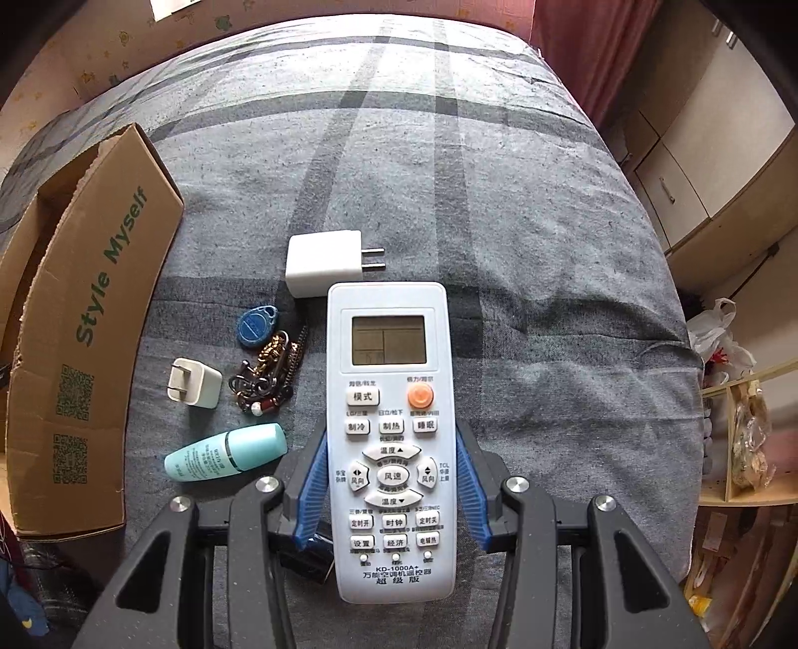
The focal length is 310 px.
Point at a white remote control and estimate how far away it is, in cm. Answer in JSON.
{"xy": [392, 461], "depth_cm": 10.3}
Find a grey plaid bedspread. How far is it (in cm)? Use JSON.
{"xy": [436, 138], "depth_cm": 26.5}
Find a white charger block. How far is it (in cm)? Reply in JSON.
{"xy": [195, 384], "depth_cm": 16.1}
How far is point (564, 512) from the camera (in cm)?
6.9
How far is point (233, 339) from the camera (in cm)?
19.5
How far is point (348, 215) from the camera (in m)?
0.23
